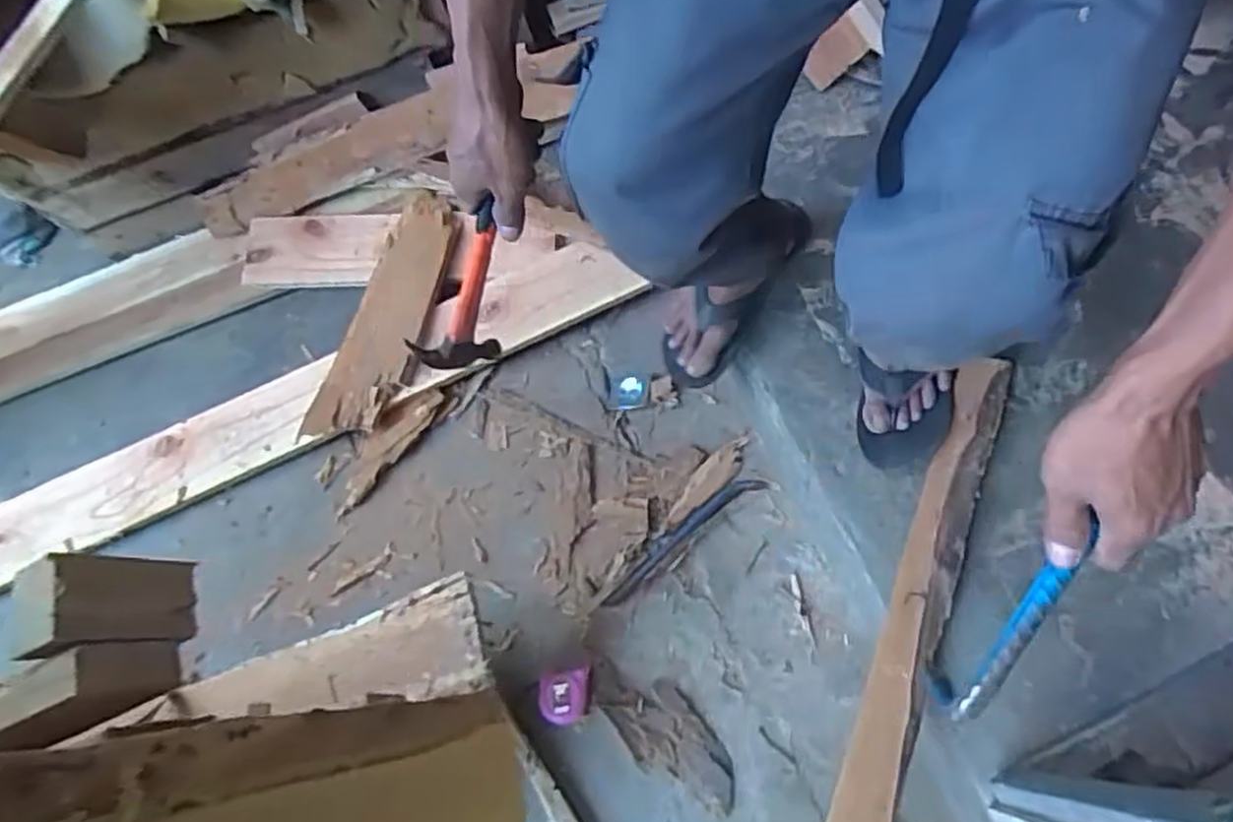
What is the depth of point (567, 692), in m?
0.888
